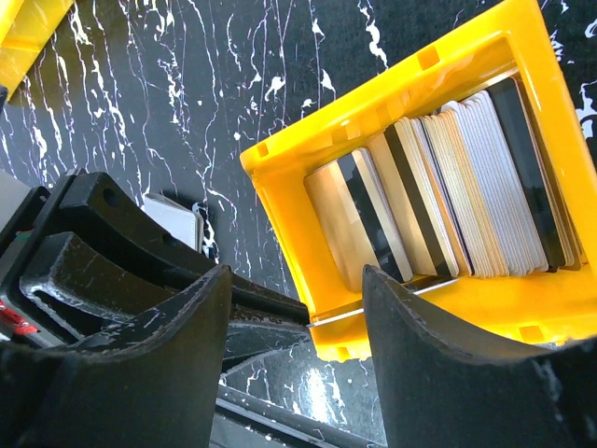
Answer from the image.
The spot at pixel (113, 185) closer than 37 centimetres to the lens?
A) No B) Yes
B
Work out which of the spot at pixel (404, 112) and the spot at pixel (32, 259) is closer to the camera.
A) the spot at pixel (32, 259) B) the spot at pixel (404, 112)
A
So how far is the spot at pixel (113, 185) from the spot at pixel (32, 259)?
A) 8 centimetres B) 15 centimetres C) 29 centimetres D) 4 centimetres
D
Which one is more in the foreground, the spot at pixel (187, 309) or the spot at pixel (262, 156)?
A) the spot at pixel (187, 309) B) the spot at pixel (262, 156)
A
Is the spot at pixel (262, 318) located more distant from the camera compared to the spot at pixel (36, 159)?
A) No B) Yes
A
